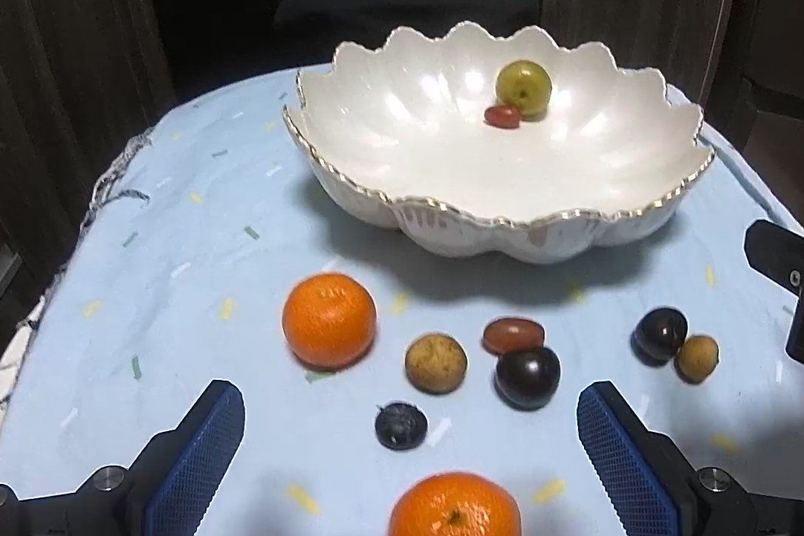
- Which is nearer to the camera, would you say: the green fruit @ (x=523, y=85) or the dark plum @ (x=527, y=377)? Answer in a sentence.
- Comparing the green fruit @ (x=523, y=85) with the dark plum @ (x=527, y=377), the nearer to the camera is the dark plum.
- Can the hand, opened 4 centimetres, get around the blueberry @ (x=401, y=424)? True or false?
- True
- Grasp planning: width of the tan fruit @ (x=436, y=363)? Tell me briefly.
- Measured across, the tan fruit @ (x=436, y=363) comes to 2.7 centimetres.
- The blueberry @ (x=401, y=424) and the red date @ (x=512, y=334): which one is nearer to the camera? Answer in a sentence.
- Measured from the camera, the closer of the blueberry @ (x=401, y=424) and the red date @ (x=512, y=334) is the blueberry.
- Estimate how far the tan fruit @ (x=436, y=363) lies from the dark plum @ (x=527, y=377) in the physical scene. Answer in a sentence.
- The distance from the dark plum @ (x=527, y=377) to the tan fruit @ (x=436, y=363) is 4.0 centimetres.
